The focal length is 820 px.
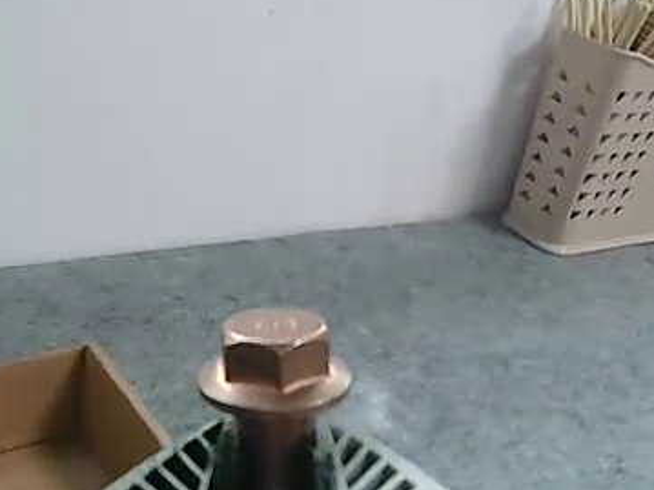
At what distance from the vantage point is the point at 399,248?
616mm

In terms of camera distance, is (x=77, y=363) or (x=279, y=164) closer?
(x=77, y=363)

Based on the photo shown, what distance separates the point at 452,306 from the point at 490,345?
4.5cm

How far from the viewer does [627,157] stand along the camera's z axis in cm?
62.9

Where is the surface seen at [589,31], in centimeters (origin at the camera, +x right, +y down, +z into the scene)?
(18.9, -15.3, 61.6)

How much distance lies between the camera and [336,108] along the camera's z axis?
1.850 ft

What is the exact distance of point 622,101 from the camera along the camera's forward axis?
59.1 centimetres

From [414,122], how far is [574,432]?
0.839 feet

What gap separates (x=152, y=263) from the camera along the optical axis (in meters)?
0.531

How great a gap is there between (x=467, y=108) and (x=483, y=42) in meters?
0.049

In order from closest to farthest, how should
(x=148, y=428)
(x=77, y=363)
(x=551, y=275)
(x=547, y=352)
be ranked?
(x=148, y=428) → (x=77, y=363) → (x=547, y=352) → (x=551, y=275)

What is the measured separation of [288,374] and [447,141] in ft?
1.763

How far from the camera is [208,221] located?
1.827 feet

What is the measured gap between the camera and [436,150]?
24.90 inches

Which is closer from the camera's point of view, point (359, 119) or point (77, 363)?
point (77, 363)

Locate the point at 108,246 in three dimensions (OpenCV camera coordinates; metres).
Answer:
(-0.141, 0.001, 0.526)

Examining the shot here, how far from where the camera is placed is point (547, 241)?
0.652 meters

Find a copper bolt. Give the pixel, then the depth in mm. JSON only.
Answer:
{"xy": [274, 365], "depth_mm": 113}
